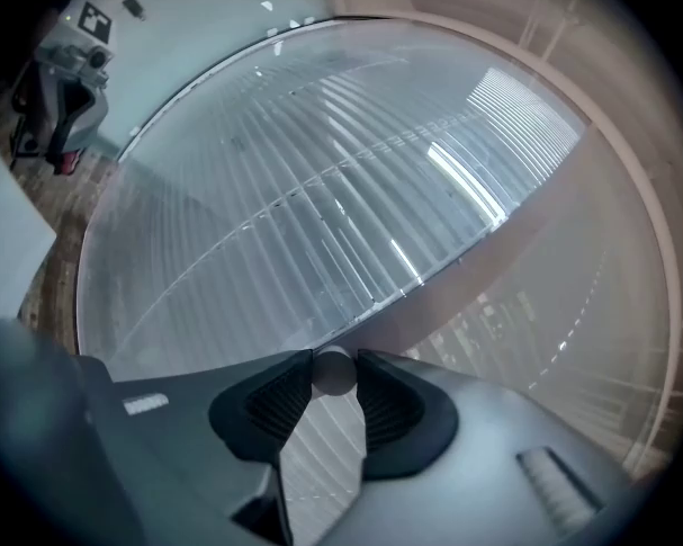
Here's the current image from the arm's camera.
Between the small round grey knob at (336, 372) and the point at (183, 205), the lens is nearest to the small round grey knob at (336, 372).
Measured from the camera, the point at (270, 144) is 7.4 in away.
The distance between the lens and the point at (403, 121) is 6.4 in.
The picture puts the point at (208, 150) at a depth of 8.5 in.
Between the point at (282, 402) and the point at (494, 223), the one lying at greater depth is the point at (494, 223).
